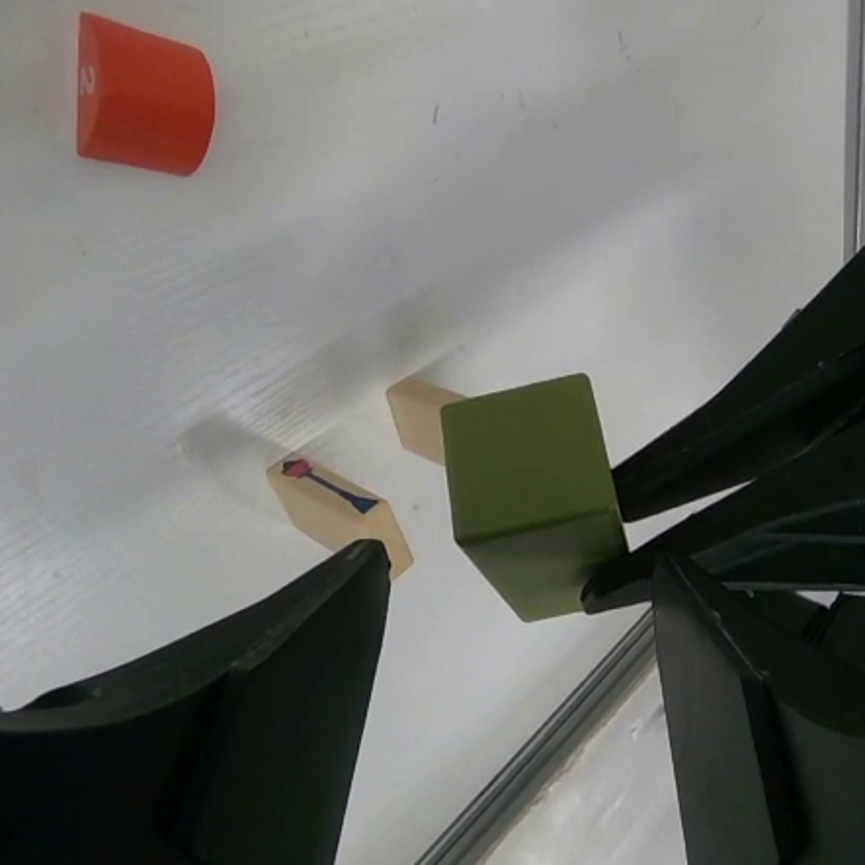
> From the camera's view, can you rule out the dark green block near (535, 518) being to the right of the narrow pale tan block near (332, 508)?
no
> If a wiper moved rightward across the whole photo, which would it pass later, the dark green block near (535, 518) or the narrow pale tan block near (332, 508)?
the dark green block
